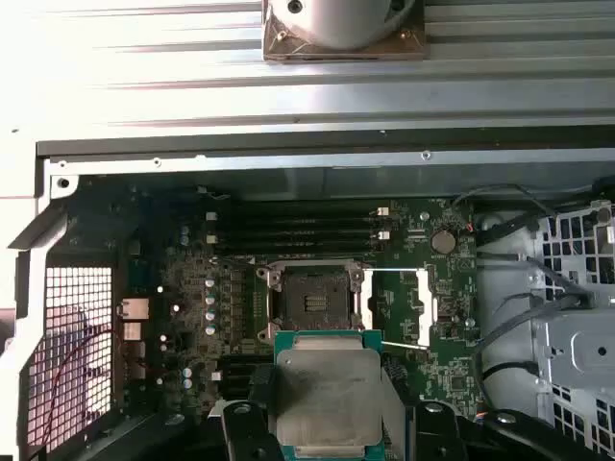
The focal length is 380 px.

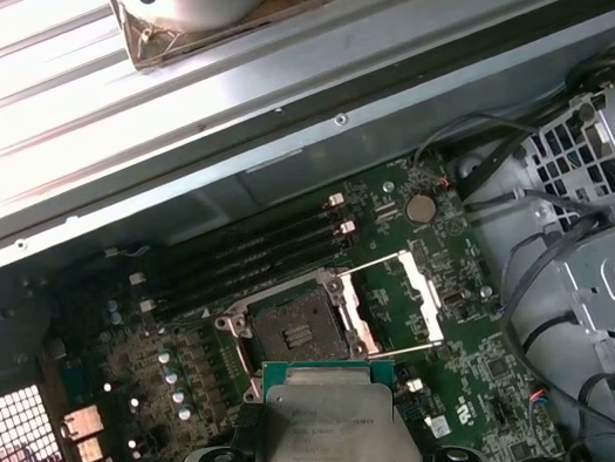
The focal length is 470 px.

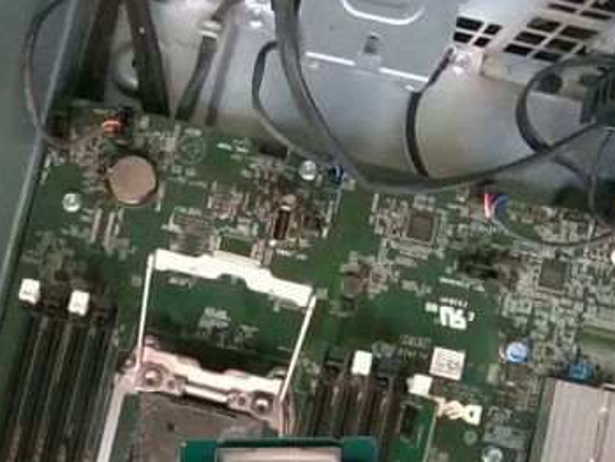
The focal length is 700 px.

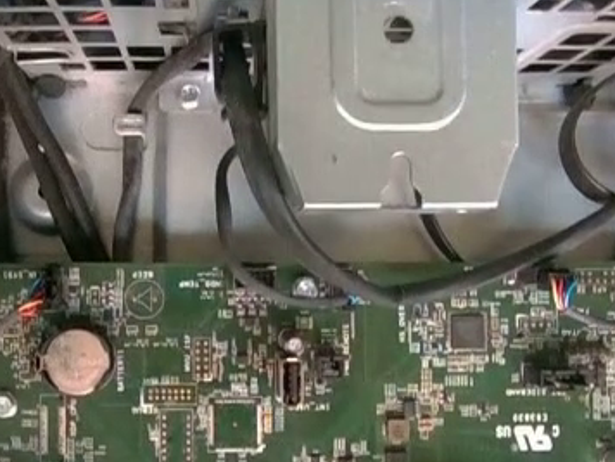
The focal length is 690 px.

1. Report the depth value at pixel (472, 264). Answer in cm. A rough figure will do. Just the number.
23
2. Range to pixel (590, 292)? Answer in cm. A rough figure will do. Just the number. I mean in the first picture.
28
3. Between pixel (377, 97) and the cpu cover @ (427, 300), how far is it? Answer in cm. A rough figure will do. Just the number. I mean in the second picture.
17
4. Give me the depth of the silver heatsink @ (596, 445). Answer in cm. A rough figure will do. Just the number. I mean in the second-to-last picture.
29
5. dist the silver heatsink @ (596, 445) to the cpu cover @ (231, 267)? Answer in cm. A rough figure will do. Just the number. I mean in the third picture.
16
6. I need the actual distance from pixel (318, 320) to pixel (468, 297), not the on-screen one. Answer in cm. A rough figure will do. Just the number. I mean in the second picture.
10
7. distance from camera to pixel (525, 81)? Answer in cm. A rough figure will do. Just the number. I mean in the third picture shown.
33
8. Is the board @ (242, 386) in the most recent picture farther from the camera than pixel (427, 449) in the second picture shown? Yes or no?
Yes.
